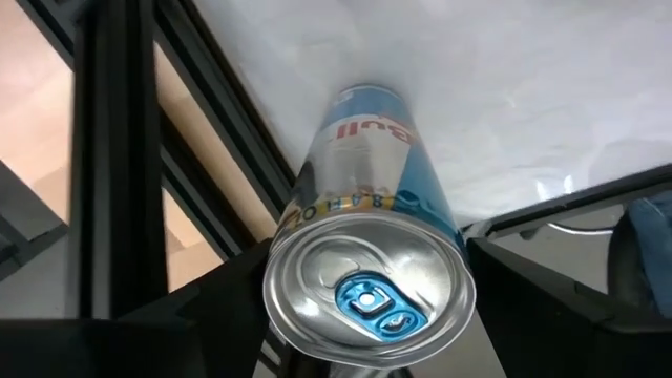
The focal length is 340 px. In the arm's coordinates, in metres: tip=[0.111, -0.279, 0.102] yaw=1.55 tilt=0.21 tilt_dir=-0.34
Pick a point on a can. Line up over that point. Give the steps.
Can: pixel (370, 289)
Where the gripper would land: (370, 251)
Gap right in the picture ≈ -0.001 m
Gap up in the picture ≈ 0.010 m (as if seen from straight overhead; perspective puts the point's pixel below the landing spot)
Picture right, in the arm's axes = (cos(yaw), sin(yaw)) = (cos(1.55), sin(1.55)) = (0.021, 1.000)
Picture up, in the arm's axes = (-sin(yaw), cos(yaw)) = (-1.000, 0.021)
Move = gap right · picture right + gap up · picture up = -0.001 · (0.021, 1.000) + 0.010 · (-1.000, 0.021) = (-0.010, -0.001) m
New position = tip + move = (0.111, -0.279) + (-0.010, -0.001) = (0.101, -0.280) m
Length of the move = √((-0.010)² + (-0.001)²) = 0.010 m
Lined up before the move (within 0.02 m)? 0.010 < 0.02, so yes
